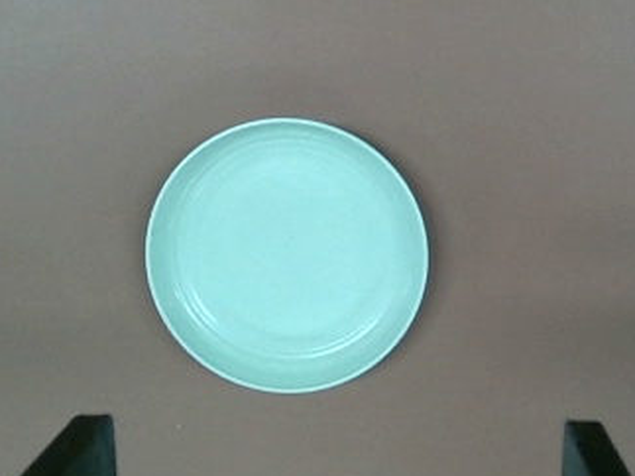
Project the fingertip-to-green plate @ (288, 256) vector onto the approach axis: how long is it in m? Leave out the unit.
0.389
Does the hand's line of travel pass the green plate @ (288, 256) at a distance of 0.04 m or less?
No.
